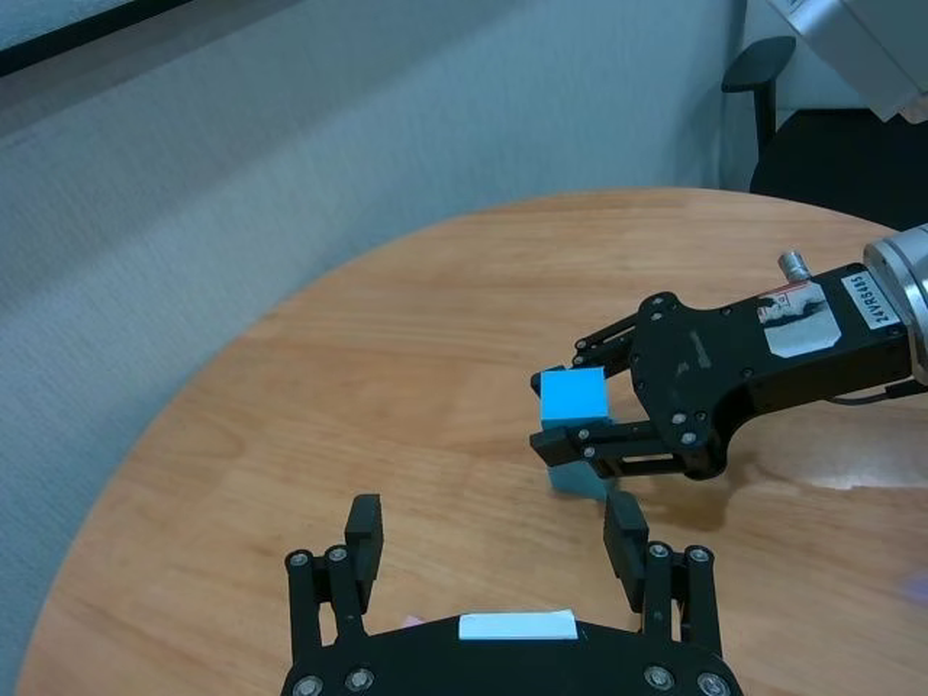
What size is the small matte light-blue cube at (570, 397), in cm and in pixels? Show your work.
Actual size ≈ 3.0 cm
Opposite edges: (541, 399), (606, 395)
Apparent size = √((606 − 541)² + (399 − 395)²) = 65 px
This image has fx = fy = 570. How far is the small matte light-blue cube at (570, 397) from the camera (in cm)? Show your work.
Depth = focal length × actual size ÷ apparent size = 570 × 3.0 ÷ 65 = 26.3 cm
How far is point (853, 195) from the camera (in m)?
0.948
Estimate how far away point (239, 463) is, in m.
0.386
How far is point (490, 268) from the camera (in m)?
0.477
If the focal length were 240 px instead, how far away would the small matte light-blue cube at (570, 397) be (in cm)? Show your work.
Depth = focal length × actual size ÷ apparent size = 240 × 3.0 ÷ 65 = 11.1 cm
